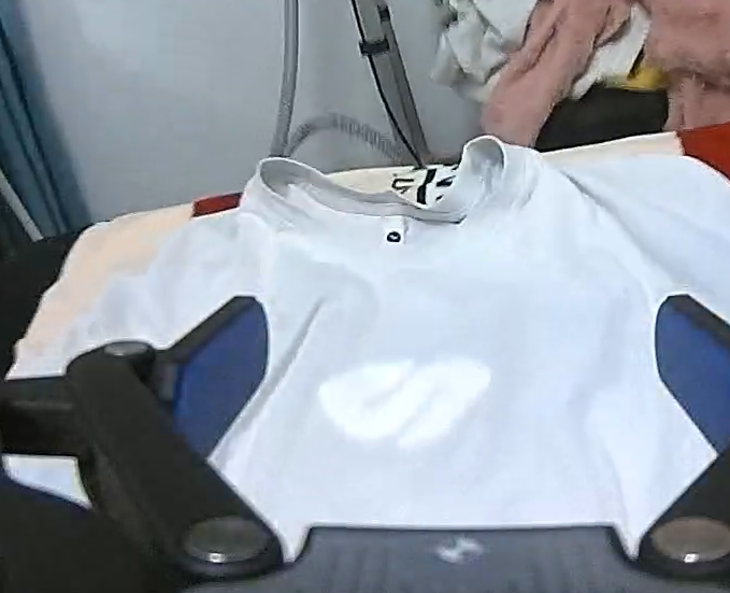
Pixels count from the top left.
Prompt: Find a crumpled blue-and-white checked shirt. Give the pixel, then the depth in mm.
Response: not in view

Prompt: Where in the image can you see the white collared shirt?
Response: [451, 293]

